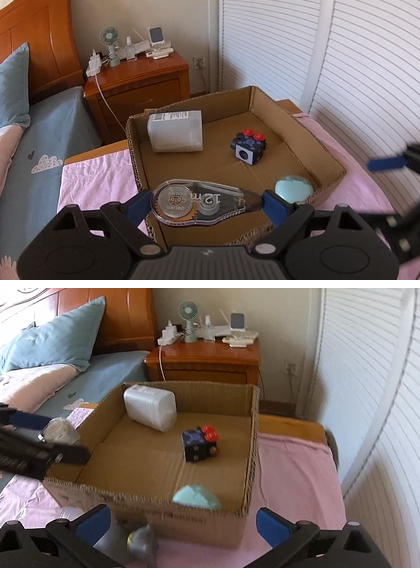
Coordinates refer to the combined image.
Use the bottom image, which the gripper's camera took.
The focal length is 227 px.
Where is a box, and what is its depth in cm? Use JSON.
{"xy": [254, 435], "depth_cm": 25.5}
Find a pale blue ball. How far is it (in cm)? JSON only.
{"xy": [196, 497], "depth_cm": 24.7}
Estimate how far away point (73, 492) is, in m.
0.23
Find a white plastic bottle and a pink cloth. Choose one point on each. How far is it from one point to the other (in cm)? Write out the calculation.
White plastic bottle: pixel (151, 410), depth ≈ 35.0 cm
Pink cloth: pixel (292, 465), depth ≈ 30.7 cm
Gap across the image ≈ 22.8 cm
Depth gap = 35.0 − 30.7 = 4.3 cm
Total distance = √(gap across the image² + depth gap²) = √(22.8² + 4.3²) = 23.2 cm
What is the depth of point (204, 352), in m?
0.86
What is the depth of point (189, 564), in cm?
22.5
